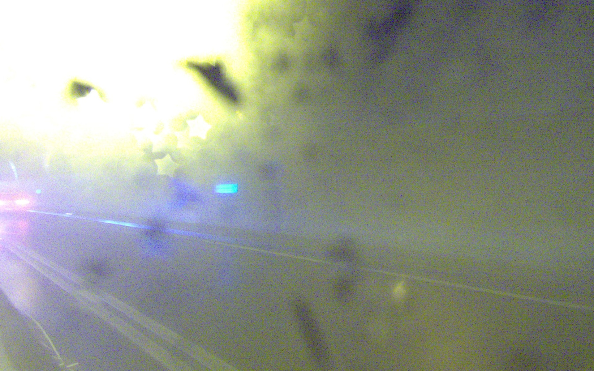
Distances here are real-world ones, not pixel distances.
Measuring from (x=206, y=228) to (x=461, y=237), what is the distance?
8.34 meters

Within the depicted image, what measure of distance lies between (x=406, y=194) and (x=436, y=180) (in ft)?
2.20

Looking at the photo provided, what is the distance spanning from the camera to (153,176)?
14.3m

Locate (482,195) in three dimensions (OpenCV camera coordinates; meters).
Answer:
(3.54, 0.20, 5.75)

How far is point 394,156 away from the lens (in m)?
6.87

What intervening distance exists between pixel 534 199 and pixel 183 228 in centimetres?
1112

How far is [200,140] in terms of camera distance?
11.7 metres

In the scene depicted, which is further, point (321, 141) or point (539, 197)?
point (321, 141)

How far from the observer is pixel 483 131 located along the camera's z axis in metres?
5.75

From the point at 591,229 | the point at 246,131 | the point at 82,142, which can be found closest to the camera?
the point at 591,229

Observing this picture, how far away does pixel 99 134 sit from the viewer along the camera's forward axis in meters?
17.1

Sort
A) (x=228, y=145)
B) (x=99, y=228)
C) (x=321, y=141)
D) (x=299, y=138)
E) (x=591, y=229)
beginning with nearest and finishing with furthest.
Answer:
(x=591, y=229), (x=321, y=141), (x=299, y=138), (x=228, y=145), (x=99, y=228)

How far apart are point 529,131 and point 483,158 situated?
0.80m

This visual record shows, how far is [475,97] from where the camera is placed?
5.77 m

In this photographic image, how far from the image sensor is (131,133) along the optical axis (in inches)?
586

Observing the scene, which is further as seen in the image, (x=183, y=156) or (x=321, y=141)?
(x=183, y=156)

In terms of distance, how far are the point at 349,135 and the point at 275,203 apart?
2.98m

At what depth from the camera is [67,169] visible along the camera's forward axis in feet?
71.8

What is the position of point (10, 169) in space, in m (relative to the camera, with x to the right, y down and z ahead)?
(-28.81, -1.50, 31.57)

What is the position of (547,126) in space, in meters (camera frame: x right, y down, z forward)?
(4.26, -0.94, 5.16)

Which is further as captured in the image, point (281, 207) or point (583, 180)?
point (281, 207)

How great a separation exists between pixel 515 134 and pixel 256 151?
6645 millimetres

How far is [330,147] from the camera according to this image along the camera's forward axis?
796 cm
